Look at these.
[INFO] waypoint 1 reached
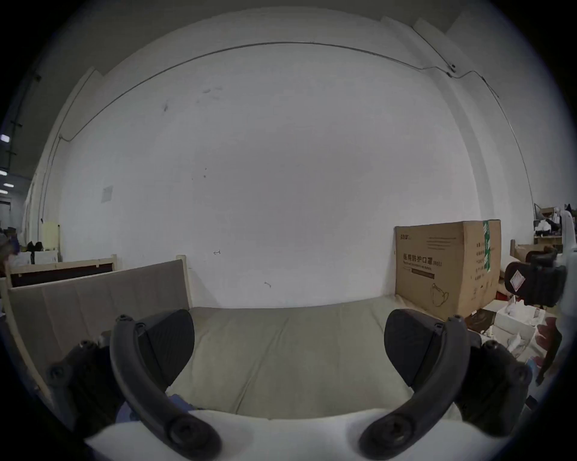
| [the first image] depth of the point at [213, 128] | 1.10 meters |
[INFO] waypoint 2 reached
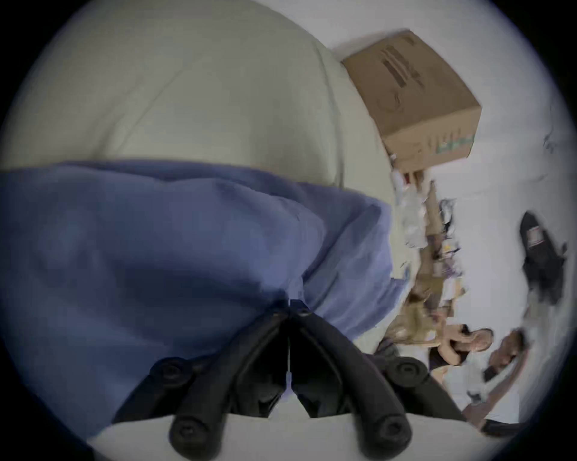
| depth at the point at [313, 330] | 0.07 meters |
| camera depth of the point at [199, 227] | 0.07 meters |
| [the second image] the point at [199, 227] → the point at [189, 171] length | 0.03 meters |
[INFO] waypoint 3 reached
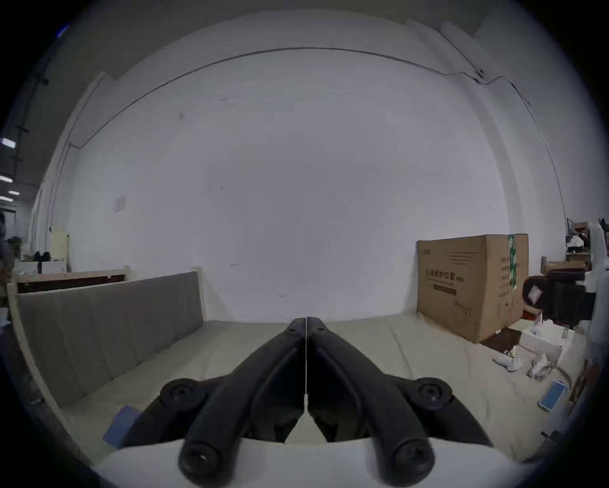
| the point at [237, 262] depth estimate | 1.13 meters |
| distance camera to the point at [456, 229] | 1.10 meters |
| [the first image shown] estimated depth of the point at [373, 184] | 1.10 meters |
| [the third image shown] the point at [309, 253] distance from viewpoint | 1.12 meters |
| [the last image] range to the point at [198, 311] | 1.00 meters |
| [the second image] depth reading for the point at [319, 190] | 0.14 meters |
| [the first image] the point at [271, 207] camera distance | 1.09 meters |
